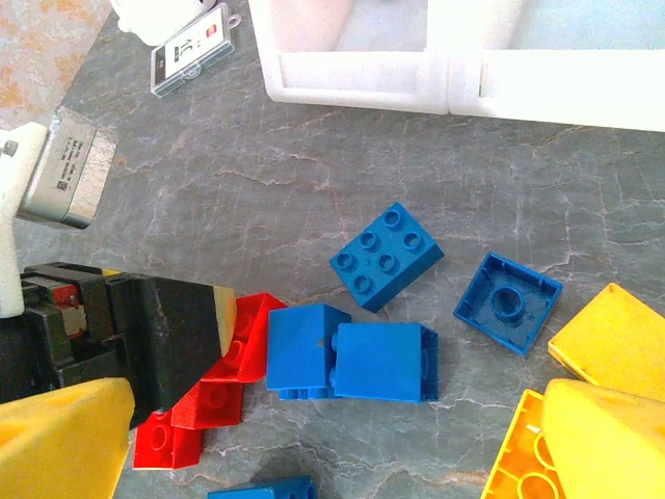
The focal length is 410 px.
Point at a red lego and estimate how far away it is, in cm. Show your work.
Pixel: (164, 446)
Opposite edges: (136, 439), (201, 441)
Apparent size = sqrt((201 - 136)^2 + (441 - 439)^2) = 65 px
Physical size: about 3.6 cm
Depth = focal length * physical size / apparent size = 410 * 3.6 / 65 = 22.7 cm
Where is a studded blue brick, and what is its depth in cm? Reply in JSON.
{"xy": [387, 361], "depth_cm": 17.1}
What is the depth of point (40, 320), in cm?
13.5
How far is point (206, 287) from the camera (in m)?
0.186
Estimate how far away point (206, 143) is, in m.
0.321
